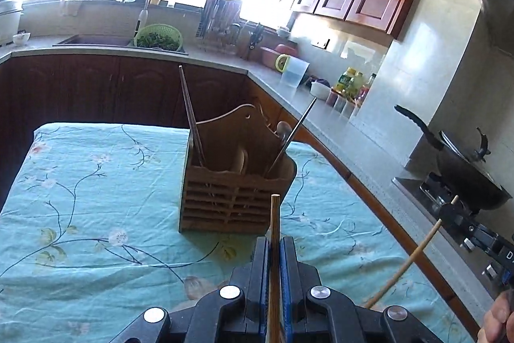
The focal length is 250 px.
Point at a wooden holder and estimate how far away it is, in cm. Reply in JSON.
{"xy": [225, 199], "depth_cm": 35.0}
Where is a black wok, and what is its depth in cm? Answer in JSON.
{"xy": [472, 183], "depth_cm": 56.5}
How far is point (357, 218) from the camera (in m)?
0.577
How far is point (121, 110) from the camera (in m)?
1.157
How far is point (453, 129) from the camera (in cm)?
83.5
